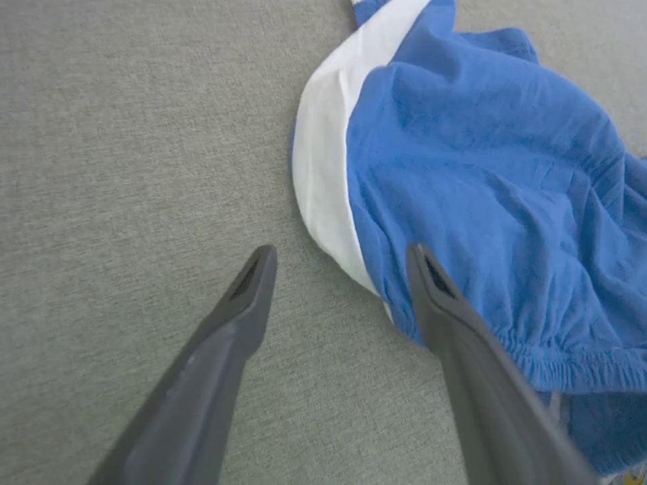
> Estimate, in the real 3D scene, the distance from point column 286, row 294 to the garment seen at column 507, row 188. Measure in metres. Number only.
0.128
> Estimate, in the real 3D scene, the distance from point column 455, row 143 to point column 575, row 356. Measure in metres. Number only.
0.121
> Estimate, in the real 3D scene, the distance from point column 492, row 257 to point column 606, row 175. Measure in metres. Number only.
0.124
> Estimate, in the real 3D scene, the distance from point column 402, row 309 to point column 143, row 325. Measure in metres. Number only.
0.105
> Along the optical axis, what's the offset from point column 143, row 325 to the garment seen at column 507, row 188? Measure in metres. Number only.
0.043
> I need to know: is point column 286, row 294 over 0.3 metres from the camera?
no
> Check whether the distance from the camera to point column 606, row 175 exceeds 0.1 metres.
yes
> Judging by depth only, is point column 455, row 143 nearer to the viewer than point column 492, row 257?
no
